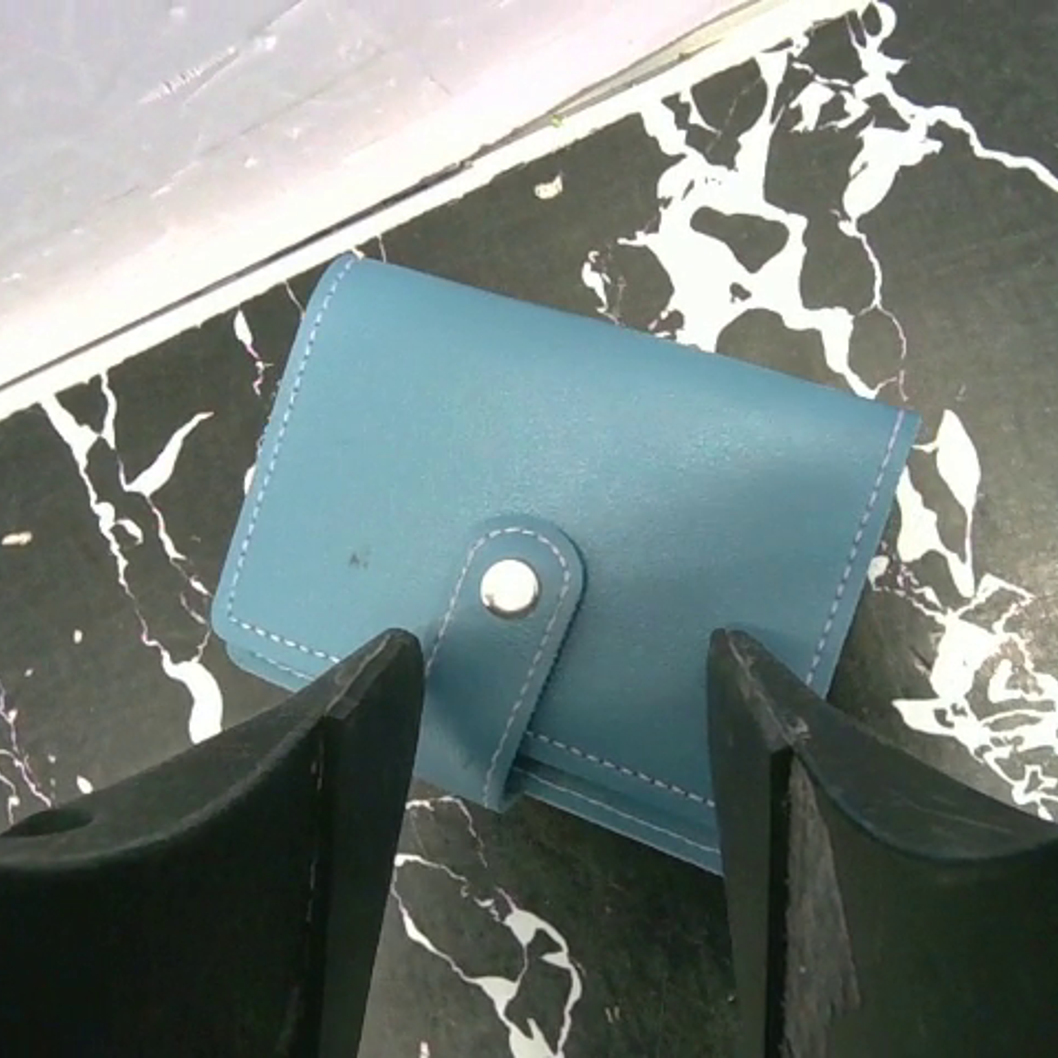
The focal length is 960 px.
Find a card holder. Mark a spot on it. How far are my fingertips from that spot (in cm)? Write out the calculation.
Where the fingertips would meet: pixel (557, 652), depth ~ 14.9 cm
Card holder: pixel (563, 494), depth ~ 15.5 cm
Forward = object depth - fingertip depth = 15.5 - 14.9 = 0.6 cm
Right of the fingertips ~ 0.1 cm
Down from the fingertips ~ -2.5 cm
Distance = sqrt(forward**2 + right**2 + down**2) = sqrt(0.6**2 + 0.1**2 + (-2.5)**2) = 2.6 cm
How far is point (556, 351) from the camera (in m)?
0.156
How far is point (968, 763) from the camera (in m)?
0.153
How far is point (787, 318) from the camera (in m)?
0.167
